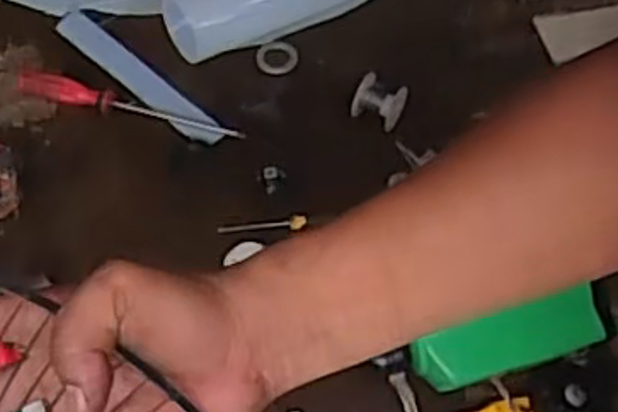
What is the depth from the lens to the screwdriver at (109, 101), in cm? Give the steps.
Opposite edges: (17, 78), (241, 135)
True size parallel to the image plane ≈ 24.7 cm
Apparent size = √((241 - 17)² + (135 - 78)²) = 231 px
Focal length ≈ 960 px
Distance from the camera = focal length × true size / apparent size = 960 × 24.7 / 231 = 102.6 cm
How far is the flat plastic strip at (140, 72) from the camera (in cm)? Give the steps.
Opposite edges: (62, 16), (214, 141)
True size parallel to the image plane ≈ 21.8 cm
Apparent size = √((214 - 62)² + (141 - 16)²) = 197 px
Distance from the camera = focal length × true size / apparent size = 960 × 21.8 / 197 = 106.2 cm
